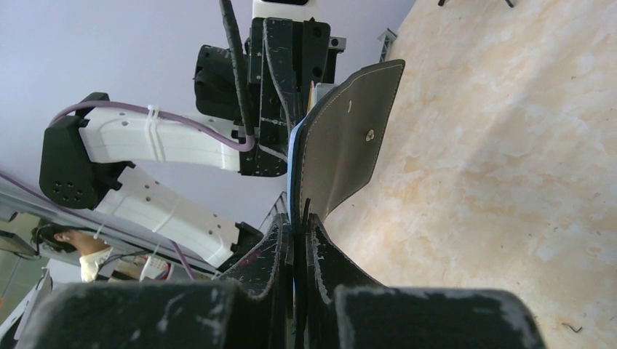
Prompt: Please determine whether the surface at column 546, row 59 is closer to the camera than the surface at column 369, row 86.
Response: No

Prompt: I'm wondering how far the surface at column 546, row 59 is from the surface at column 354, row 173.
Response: Roughly 296 millimeters

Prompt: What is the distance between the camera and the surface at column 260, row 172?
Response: Roughly 382 millimeters

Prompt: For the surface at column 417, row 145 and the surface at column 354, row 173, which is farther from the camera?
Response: The surface at column 417, row 145

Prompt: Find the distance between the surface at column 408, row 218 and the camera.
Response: Roughly 409 millimeters

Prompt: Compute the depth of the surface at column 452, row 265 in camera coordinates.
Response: Roughly 324 millimeters

